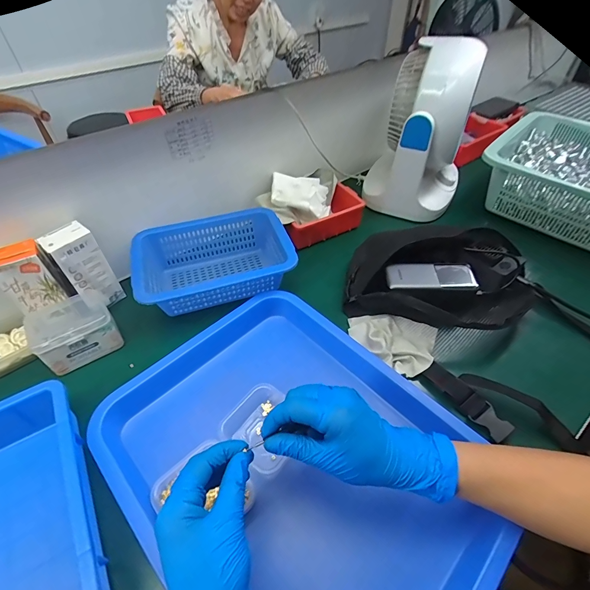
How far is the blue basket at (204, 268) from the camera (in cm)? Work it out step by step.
Edges: (130, 279), (295, 247)
Physical span ≈ 26.1 cm
Span in pixels = √((295 - 130)² + (279 - 247)²) = 168 px
Focal length ≈ 340 px
Distance from the camera = focal length · physical span / span in pixels = 340 · 26.1 / 168 = 52.8 cm
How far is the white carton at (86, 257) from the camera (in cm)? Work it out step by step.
Edges: (57, 229), (116, 302)
Physical span ≈ 13.3 cm
Span in pixels = √((116 - 57)² + (302 - 229)²) = 94 px
Distance from the camera = focal length · physical span / span in pixels = 340 · 13.3 / 94 = 48.1 cm
